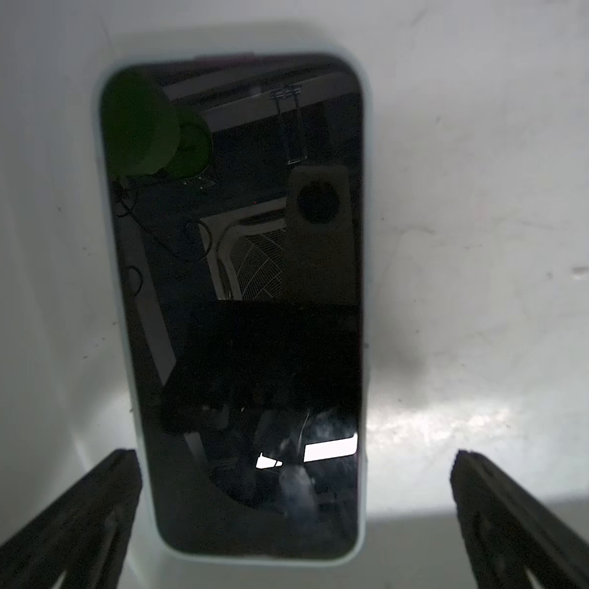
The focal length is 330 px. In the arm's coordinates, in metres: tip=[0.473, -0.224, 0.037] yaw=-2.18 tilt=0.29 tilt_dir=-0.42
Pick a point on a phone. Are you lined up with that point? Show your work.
Phone: at (234, 138)
Where the gripper would land: (300, 433)
Gap right in the image ≈ -0.018 m
Gap up in the image ≈ 0.089 m
Image right, in the arm's axes = (cos(yaw), sin(yaw)) = (cos(-2.18), sin(-2.18)) = (-0.572, -0.820)
Image up, in the arm's axes = (-sin(yaw), cos(yaw)) = (0.820, -0.572)
Move = gap right × image right + gap up × image up = -0.018 × (-0.572, -0.820) + 0.089 × (0.820, -0.572) = (0.083, -0.036) m
Goal = tip + move = (0.473, -0.224) + (0.083, -0.036) = (0.556, -0.260) m
Length of the move = √(0.083² + (-0.036)²) = 0.090 m
Lined up (within 0.02 m)? 0.090 ≥ 0.02, so no
